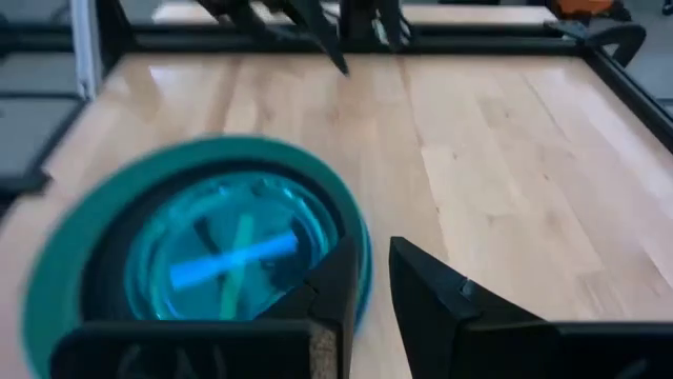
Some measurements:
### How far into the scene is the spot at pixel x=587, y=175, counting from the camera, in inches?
14.8

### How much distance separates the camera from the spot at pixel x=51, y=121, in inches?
16.6

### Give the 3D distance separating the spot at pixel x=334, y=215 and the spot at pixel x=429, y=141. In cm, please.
18.5

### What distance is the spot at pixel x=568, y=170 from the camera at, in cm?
38.0

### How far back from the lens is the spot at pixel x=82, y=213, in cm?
28.1

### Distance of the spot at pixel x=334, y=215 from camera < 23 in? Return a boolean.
true

